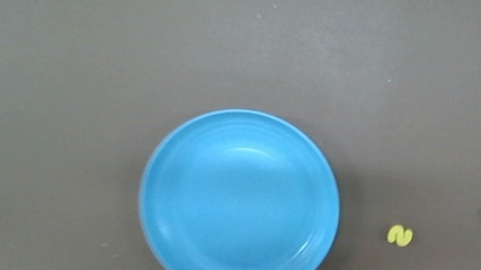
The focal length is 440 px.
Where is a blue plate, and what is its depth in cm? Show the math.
Location: (240, 195)
Edge pixels: (140, 205), (338, 205)
Size in the image = 338 - 140 = 198 px
True size ≈ 19.8 cm
Depth = focal length · true size / size in the image = 440 · 19.8 / 198 = 44.0 cm
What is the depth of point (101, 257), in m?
0.47
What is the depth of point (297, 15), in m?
0.42
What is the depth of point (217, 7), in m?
0.42
